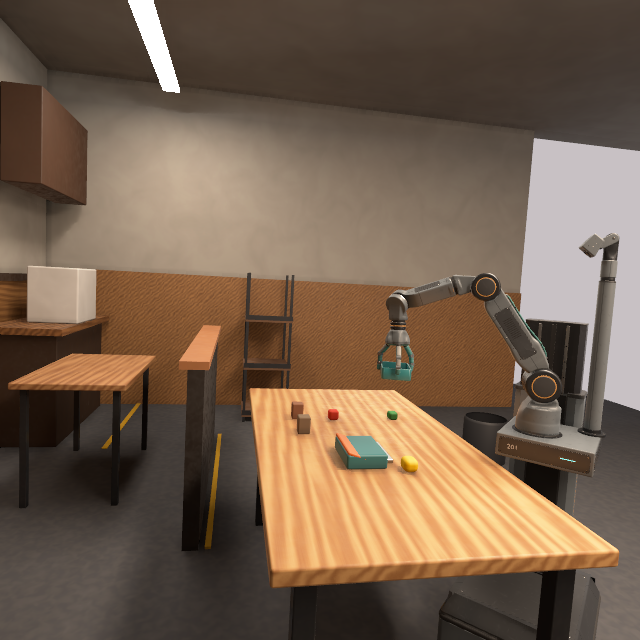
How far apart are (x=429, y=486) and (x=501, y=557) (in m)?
0.370

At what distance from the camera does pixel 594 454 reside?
4.807 feet

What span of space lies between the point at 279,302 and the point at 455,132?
2.701 m

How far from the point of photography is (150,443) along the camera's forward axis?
370.6 centimetres

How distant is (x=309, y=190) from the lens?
4934mm

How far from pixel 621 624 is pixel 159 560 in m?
2.032

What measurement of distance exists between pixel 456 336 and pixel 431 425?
11.299 feet

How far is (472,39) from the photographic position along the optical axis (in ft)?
11.358

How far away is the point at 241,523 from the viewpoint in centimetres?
257.6

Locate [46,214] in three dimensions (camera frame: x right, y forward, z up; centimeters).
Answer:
(-264.1, 451.3, 101.9)

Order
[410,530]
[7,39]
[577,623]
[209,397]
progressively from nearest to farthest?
[410,530]
[577,623]
[209,397]
[7,39]

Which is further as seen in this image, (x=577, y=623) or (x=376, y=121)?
(x=376, y=121)

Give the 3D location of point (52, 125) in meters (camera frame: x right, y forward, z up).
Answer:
(-2.047, 3.576, 1.488)

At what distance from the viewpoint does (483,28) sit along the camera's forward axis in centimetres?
330.9

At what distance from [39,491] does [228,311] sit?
8.053 feet

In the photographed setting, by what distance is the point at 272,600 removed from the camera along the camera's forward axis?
1971mm

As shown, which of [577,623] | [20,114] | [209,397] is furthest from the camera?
[20,114]

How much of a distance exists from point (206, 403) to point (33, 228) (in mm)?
2945

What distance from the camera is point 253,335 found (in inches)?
194.36

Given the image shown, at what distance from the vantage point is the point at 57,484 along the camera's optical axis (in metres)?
2.916

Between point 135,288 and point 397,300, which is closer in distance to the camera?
point 397,300

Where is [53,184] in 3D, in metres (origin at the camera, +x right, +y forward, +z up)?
(-2.077, 3.642, 1.056)
